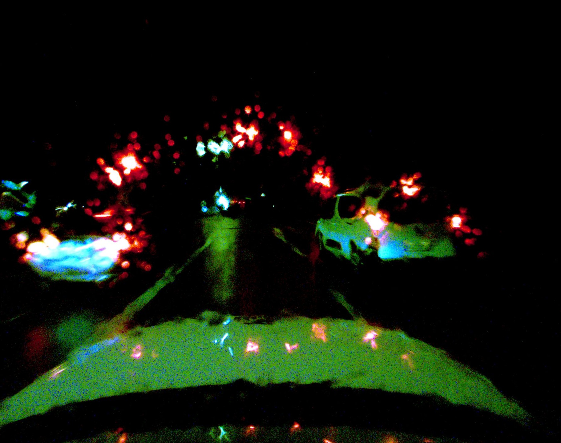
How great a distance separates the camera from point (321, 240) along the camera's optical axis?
8.92m

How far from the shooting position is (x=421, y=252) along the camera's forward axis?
5463 mm

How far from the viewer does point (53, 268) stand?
4.75 meters

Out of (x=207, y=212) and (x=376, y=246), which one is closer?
(x=376, y=246)

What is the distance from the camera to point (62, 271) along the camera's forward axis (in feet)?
15.5

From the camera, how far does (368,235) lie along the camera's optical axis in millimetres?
5456

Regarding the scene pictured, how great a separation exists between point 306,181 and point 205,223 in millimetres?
17307

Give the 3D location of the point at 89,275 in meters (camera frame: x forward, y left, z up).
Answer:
(4.80, 3.21, -0.89)

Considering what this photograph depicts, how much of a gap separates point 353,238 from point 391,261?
1.04 meters

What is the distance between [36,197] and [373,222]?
5438 cm

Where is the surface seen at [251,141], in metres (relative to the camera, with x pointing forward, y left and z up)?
(21.24, 2.17, 5.80)

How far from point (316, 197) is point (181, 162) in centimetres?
1616

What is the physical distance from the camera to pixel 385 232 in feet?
17.8

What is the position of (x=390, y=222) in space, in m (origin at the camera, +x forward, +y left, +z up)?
(5.42, -1.89, -0.01)

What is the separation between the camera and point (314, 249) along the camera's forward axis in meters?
9.49

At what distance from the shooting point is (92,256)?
15.9 feet

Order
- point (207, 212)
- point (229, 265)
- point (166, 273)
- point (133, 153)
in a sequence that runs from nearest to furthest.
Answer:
point (166, 273)
point (229, 265)
point (133, 153)
point (207, 212)

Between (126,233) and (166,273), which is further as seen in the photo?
(166,273)

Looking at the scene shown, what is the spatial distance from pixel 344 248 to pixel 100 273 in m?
4.85

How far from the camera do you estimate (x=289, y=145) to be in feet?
71.3

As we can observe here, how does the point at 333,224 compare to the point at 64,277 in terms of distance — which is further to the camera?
the point at 333,224

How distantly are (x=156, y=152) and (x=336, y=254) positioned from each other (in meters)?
8.96

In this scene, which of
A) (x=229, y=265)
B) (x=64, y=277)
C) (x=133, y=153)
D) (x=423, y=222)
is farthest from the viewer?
(x=133, y=153)
